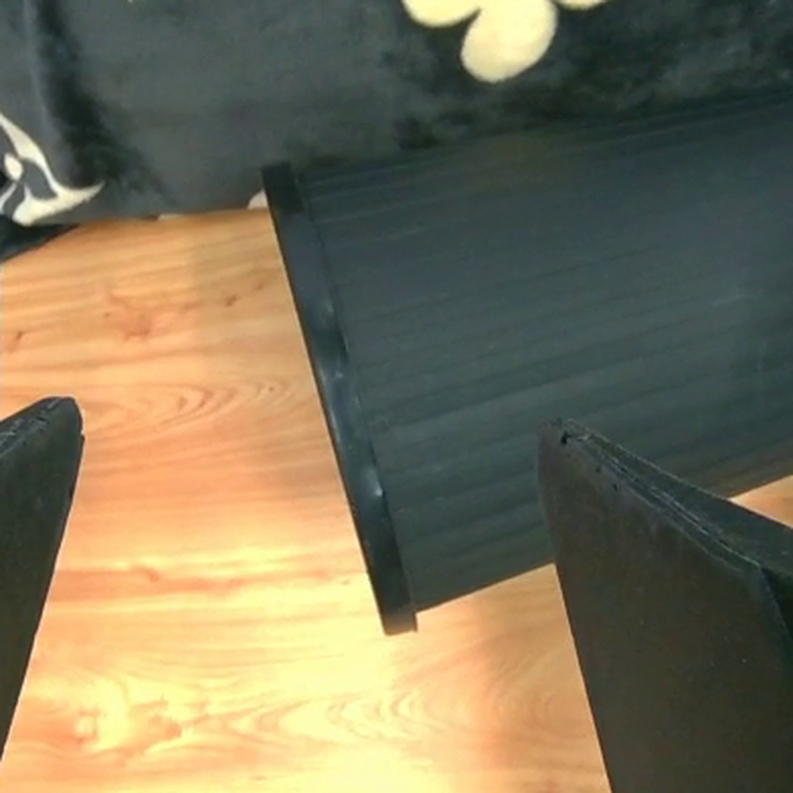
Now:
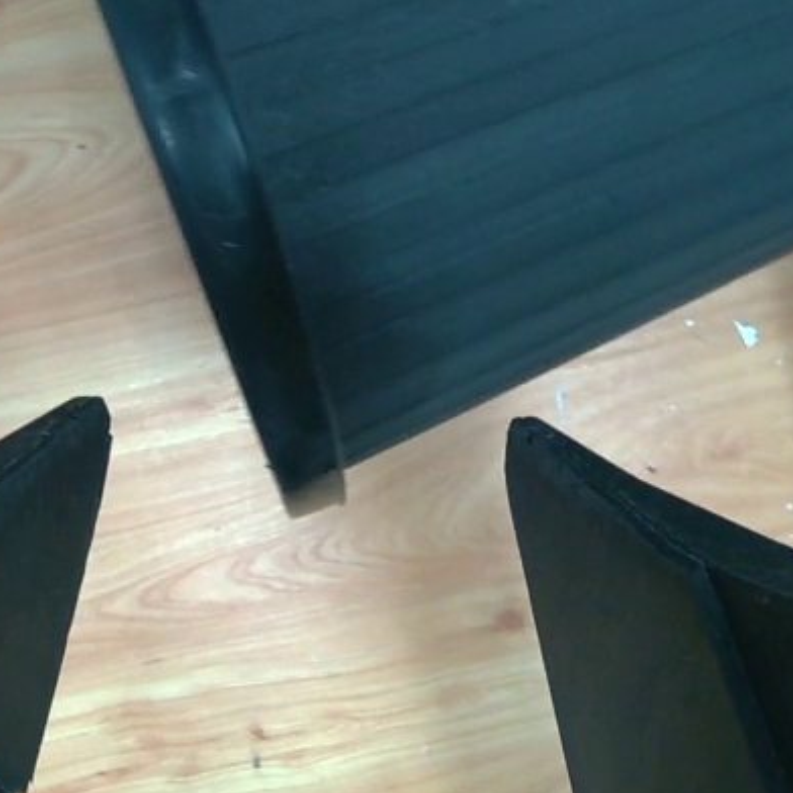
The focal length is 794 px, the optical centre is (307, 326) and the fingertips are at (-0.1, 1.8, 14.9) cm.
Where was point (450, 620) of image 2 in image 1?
[497, 791]
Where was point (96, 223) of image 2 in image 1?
[274, 438]
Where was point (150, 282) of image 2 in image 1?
[303, 482]
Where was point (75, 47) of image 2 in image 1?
[279, 326]
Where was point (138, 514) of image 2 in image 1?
[264, 653]
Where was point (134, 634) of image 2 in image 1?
[248, 750]
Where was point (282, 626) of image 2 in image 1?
[361, 766]
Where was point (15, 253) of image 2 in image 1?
[218, 452]
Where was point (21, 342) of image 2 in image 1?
[211, 512]
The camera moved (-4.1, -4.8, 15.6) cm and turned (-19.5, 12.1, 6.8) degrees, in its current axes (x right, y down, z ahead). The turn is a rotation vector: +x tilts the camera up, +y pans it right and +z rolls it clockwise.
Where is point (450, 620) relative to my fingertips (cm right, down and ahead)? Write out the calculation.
Same point in image 1: (497, 791)
Lens distortion: small
Without the rotation = (497, 791) rotated by (19.5, -12.1, -6.8) degrees = (344, 458)
Shift in y = 458 - 620 = -162 px
Pixels from centre = 458 - 326 = 132 px
Depth = (focal length * move down - pixels from centre * move ahead) / shift = (794 * (-4.8) - 132 * 15.6) / (-162) = (-3811.2 - 2059.2) / (-162) = -5870.4 / (-162) = 36.2 cm
Right of the camera = (x - centre x) * depth / focal length = (450 - 307) * 36.2 / 794 = 6.5 cm
Down from the camera = (y - centre y) * depth / focal length = (620 - 326) * 36.2 / 794 = 13.4 cm
Offset = (right, down, depth) - fingertips = (6.5, 13.4, 36.2) - (-0.1, 1.8, 14.9) = (6.6, 11.6, 21.3) cm
Would closing now pinch that exact spot? no
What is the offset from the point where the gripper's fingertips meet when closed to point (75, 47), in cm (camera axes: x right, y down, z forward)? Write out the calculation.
Same point in image 1: (279, 326)
Lens distortion: small
Without the rotation = (279, 326) rotated by (19.5, -12.1, -6.8) degrees = (82, 54)
Shift in x = 82 - 75 = 7 px, too small to triangulate
Estimated depth ~ 34.2 cm
Right of the camera = (x - centre x) * depth / focal length = (75 - 307) * 34.2 / 794 = -10.0 cm
Down from the camera = (y - centre y) * depth / focal length = (47 - 326) * 34.2 / 794 = -12.0 cm
Offset = (right, down, depth) - fingertips = (-10.0, -12.0, 34.2) - (-0.1, 1.8, 14.9) = (-9.9, -13.8, 19.3) cm
Would closing now pinch that exact spot? no
